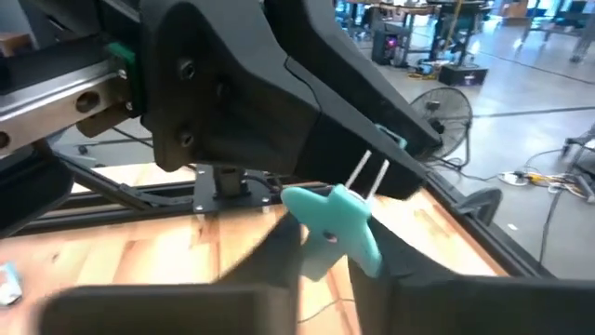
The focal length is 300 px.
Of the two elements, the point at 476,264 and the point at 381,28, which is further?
the point at 381,28

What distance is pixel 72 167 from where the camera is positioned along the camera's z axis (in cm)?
41.6

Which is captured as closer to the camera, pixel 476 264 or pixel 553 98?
pixel 476 264

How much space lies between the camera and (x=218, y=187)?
0.511 metres

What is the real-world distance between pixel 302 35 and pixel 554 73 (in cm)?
597.4

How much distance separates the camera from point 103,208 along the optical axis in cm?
49.8

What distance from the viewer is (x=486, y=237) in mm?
455

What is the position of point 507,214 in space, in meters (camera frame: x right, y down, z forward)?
(1.309, 0.277, 1.849)

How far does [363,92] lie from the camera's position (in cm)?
9.6

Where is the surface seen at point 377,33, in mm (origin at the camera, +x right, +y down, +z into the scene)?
(1285, -2110, 4681)

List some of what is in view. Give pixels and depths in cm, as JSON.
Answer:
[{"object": "small teal stapler remover", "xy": [331, 219], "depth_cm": 8.0}]

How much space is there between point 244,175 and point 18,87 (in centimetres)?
45.5

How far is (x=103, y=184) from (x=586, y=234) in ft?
7.743

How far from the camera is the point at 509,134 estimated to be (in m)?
2.805

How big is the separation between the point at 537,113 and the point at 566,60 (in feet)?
8.588

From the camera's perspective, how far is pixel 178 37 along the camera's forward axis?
7.6 cm

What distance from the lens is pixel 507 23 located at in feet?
16.549

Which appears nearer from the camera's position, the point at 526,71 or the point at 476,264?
the point at 476,264
